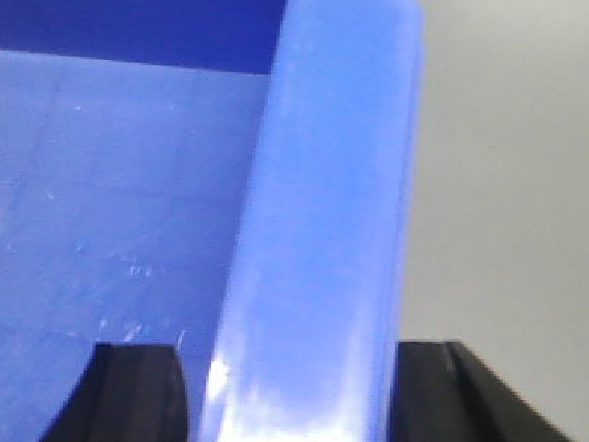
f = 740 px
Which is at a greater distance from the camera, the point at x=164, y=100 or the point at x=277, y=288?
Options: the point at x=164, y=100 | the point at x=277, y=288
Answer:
the point at x=164, y=100
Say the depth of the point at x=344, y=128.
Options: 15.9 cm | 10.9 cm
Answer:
10.9 cm
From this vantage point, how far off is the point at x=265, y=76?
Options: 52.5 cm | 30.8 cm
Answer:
30.8 cm
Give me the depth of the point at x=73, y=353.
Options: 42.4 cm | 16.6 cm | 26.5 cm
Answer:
26.5 cm
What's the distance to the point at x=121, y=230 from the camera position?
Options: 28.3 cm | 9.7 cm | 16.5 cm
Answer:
28.3 cm
